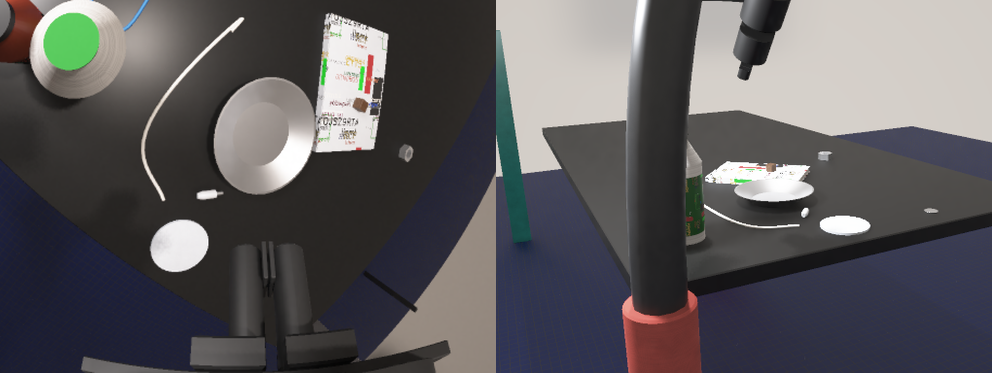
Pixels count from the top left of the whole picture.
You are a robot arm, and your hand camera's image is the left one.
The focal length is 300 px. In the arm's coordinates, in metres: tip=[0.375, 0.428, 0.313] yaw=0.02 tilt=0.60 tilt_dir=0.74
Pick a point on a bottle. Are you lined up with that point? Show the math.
Bottle: pixel (77, 49)
Spot straight below the gripper: (149, 130)
Gap right in the picture ≈ -0.065 m
Gap up in the picture ≈ 0.089 m
Picture right, in the arm's axes = (cos(yaw), sin(yaw)) = (cos(0.02), sin(0.02)) = (1.000, 0.020)
Picture up, in the arm's axes = (-sin(yaw), cos(yaw)) = (-0.020, 1.000)
Move = gap right * picture right + gap up * picture up = -0.065 * (1.000, 0.020) + 0.089 * (-0.020, 1.000) = (-0.067, 0.088) m
Goal = tip + move = (0.375, 0.428) + (-0.067, 0.088) = (0.308, 0.516) m
Distance to move = sqrt((-0.067)^2 + 0.088^2) = 0.111 m
Lined up (within 0.02 m)? 0.111 >= 0.02, so no
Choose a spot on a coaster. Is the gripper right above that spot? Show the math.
Coaster: pixel (179, 245)
Spot straight below the gripper: (149, 130)
Gap right in the picture ≈ 0.022 m
Gap up in the picture ≈ -0.164 m
Picture right, in the arm's axes = (cos(yaw), sin(yaw)) = (cos(0.02), sin(0.02)) = (1.000, 0.020)
Picture up, in the arm's axes = (-sin(yaw), cos(yaw)) = (-0.020, 1.000)
Move = gap right * picture right + gap up * picture up = 0.022 * (1.000, 0.020) + (-0.164) * (-0.020, 1.000) = (0.025, -0.164) m
Goal = tip + move = (0.375, 0.428) + (0.025, -0.164) = (0.400, 0.264) m
Distance to move = sqrt(0.025^2 + (-0.164)^2) = 0.166 m
Lined up (within 0.02 m)? 0.166 >= 0.02, so no
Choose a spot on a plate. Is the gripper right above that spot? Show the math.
Plate: pixel (265, 135)
Spot straight below the gripper: (149, 130)
Gap right in the picture ≈ 0.159 m
Gap up in the picture ≈ -0.025 m
Picture right, in the arm's axes = (cos(yaw), sin(yaw)) = (cos(0.02), sin(0.02)) = (1.000, 0.020)
Picture up, in the arm's axes = (-sin(yaw), cos(yaw)) = (-0.020, 1.000)
Move = gap right * picture right + gap up * picture up = 0.159 * (1.000, 0.020) + (-0.025) * (-0.020, 1.000) = (0.160, -0.022) m
Goal = tip + move = (0.375, 0.428) + (0.160, -0.022) = (0.535, 0.406) m
Distance to move = sqrt(0.160^2 + (-0.022)^2) = 0.162 m
Lined up (within 0.02 m)? 0.162 >= 0.02, so no
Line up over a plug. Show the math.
Plug: pixel (208, 194)
Spot straight below the gripper: (149, 130)
Gap right in the picture ≈ 0.068 m
Gap up in the picture ≈ -0.092 m
Picture right, in the arm's axes = (cos(yaw), sin(yaw)) = (cos(0.02), sin(0.02)) = (1.000, 0.020)
Picture up, in the arm's axes = (-sin(yaw), cos(yaw)) = (-0.020, 1.000)
Move = gap right * picture right + gap up * picture up = 0.068 * (1.000, 0.020) + (-0.092) * (-0.020, 1.000) = (0.070, -0.091) m
Goal = tip + move = (0.375, 0.428) + (0.070, -0.091) = (0.445, 0.337) m
Distance to move = sqrt(0.070^2 + (-0.091)^2) = 0.115 m
Lined up to begin with (within 0.02 m)? 0.115 >= 0.02, so no
